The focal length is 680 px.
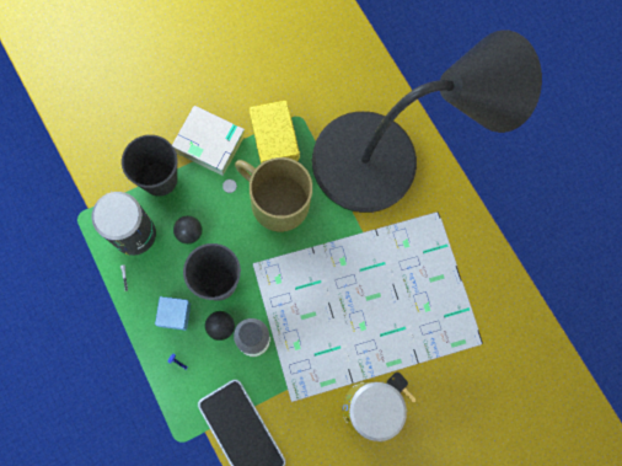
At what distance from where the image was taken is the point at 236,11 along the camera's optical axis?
1.103m

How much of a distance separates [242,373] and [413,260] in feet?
1.005

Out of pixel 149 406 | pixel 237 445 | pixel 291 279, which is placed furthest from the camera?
pixel 149 406

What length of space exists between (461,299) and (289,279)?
0.261 meters

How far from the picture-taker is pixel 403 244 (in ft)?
3.392

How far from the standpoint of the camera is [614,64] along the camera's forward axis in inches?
84.53

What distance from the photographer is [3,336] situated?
1869mm

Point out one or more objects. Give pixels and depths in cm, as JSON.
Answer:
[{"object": "phone", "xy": [241, 434], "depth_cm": 95.4}, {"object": "sponge", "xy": [274, 132], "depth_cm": 102.1}, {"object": "bottle", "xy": [252, 337], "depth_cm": 85.5}, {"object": "ball", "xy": [219, 325], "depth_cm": 95.0}]

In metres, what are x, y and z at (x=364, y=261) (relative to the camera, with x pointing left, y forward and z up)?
(-0.081, 1.025, -0.043)

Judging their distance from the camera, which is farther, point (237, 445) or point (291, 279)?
point (291, 279)

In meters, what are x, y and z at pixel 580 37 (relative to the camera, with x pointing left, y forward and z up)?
(-0.858, 2.161, 0.621)

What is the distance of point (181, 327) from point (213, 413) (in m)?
0.131

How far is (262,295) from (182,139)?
26.4 centimetres

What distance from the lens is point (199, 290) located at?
3.122 feet

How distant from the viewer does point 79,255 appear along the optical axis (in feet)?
6.326

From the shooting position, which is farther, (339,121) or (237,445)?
(339,121)

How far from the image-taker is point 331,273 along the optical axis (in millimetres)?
1018

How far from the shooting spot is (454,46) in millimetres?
2131
